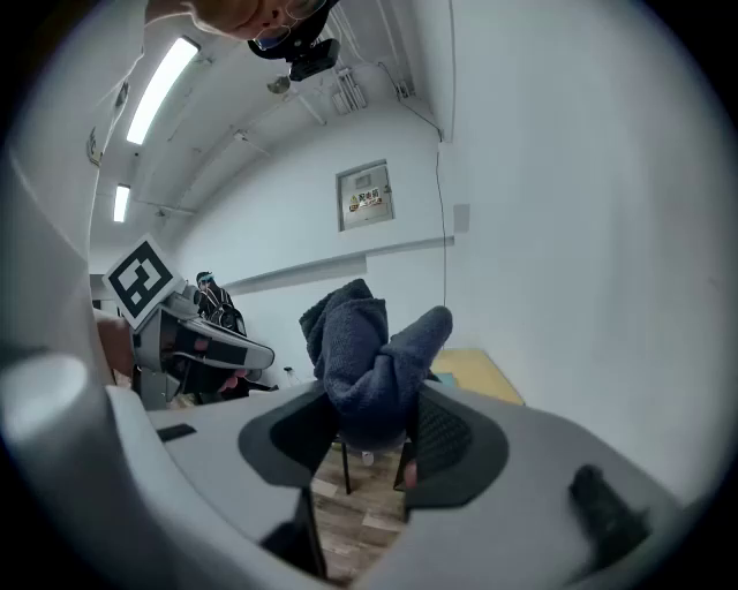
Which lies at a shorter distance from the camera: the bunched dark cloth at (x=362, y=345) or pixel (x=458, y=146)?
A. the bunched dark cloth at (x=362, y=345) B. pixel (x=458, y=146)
A
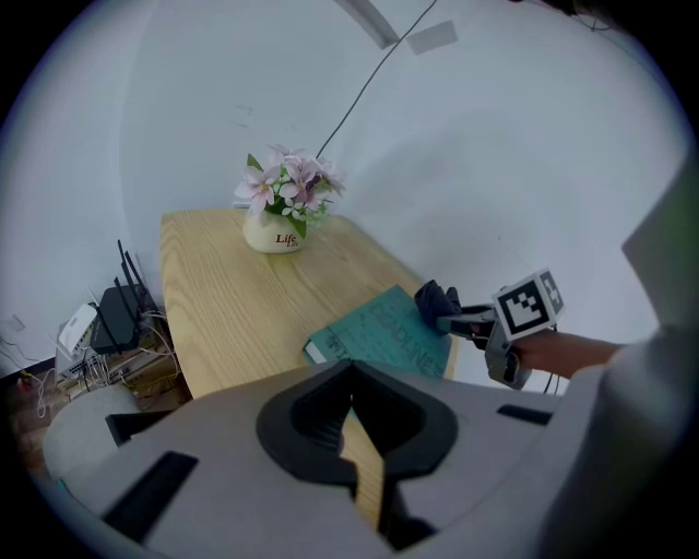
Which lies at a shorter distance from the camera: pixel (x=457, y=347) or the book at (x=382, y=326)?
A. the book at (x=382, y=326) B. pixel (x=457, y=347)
A
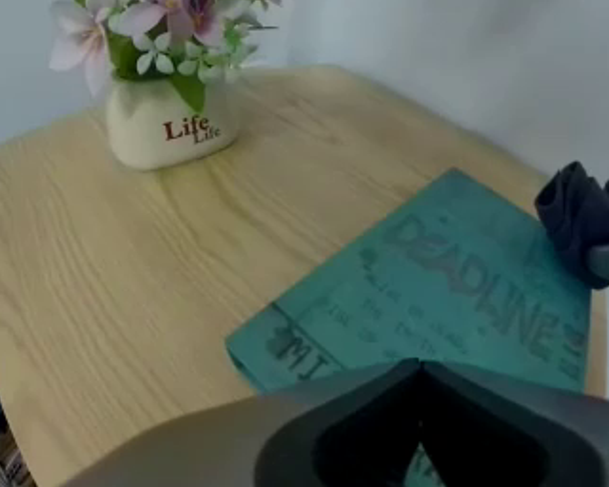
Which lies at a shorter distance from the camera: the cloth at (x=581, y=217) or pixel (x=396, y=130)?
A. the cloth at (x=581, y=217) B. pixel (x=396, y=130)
A
